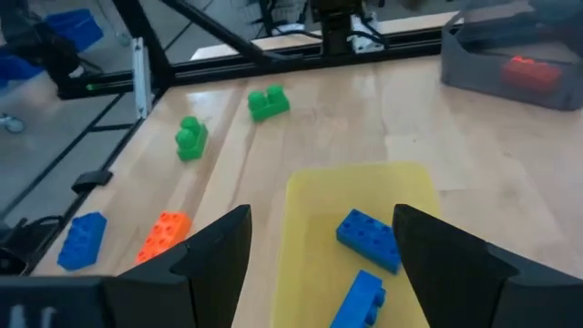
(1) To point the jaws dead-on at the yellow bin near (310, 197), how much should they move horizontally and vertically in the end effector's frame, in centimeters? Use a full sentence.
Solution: To line the gripper up with the yellow bin near (310, 197) in its own frame, it should move 0.6 centimeters right and 7.8 centimeters down.
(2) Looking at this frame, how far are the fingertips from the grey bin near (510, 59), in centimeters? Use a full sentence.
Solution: The grey bin near (510, 59) sits 39.9 centimeters from the gripper's fingertips.
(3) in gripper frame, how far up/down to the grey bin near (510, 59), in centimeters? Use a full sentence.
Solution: The TCP, moving up or down in the gripper's frame to center on the grey bin near (510, 59), needs to go 5.2 centimeters up.
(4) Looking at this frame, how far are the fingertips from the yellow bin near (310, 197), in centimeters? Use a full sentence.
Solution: The yellow bin near (310, 197) sits 18.7 centimeters from the gripper's fingertips.
